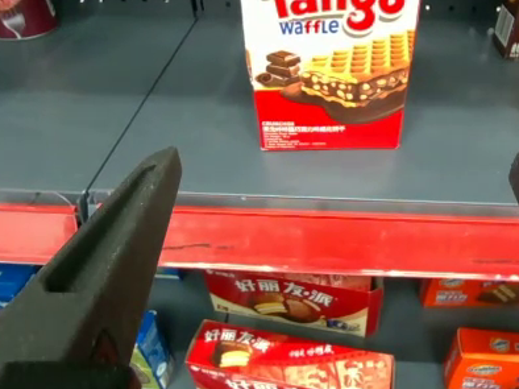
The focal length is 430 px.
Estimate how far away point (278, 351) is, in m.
0.476
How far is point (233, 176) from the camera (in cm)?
26.6
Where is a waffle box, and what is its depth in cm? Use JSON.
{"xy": [333, 46], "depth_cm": 24.1}
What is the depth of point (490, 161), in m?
0.274
